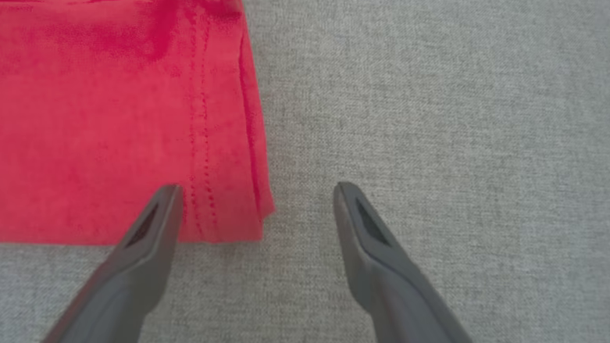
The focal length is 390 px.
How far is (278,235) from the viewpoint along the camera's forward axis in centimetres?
12.9

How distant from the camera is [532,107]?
0.163m

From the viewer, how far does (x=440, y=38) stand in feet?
0.549

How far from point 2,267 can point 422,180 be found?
146mm

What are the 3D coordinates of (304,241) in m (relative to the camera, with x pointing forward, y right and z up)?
(0.130, 0.000, -0.024)

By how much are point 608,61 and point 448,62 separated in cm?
7.9

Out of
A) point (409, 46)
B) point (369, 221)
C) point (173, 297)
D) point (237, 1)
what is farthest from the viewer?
point (409, 46)

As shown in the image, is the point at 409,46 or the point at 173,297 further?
the point at 409,46

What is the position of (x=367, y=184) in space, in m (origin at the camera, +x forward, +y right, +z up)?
(0.140, 0.022, -0.004)

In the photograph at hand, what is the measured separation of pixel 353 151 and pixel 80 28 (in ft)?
0.352

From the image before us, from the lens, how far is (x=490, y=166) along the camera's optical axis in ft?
0.494

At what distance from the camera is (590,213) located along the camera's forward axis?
5.99 inches

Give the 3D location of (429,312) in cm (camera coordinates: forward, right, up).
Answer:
(7.0, 2.3, -2.6)

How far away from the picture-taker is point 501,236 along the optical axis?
5.61 inches

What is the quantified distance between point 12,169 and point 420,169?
0.476ft

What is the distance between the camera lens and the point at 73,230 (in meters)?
0.123

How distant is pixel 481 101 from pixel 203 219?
0.390 feet

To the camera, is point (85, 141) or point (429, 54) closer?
point (85, 141)

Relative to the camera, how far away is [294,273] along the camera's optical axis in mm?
127

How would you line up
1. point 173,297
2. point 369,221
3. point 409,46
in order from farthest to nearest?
point 409,46 → point 173,297 → point 369,221

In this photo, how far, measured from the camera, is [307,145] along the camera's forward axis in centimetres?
14.1

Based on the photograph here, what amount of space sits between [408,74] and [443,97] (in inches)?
0.64
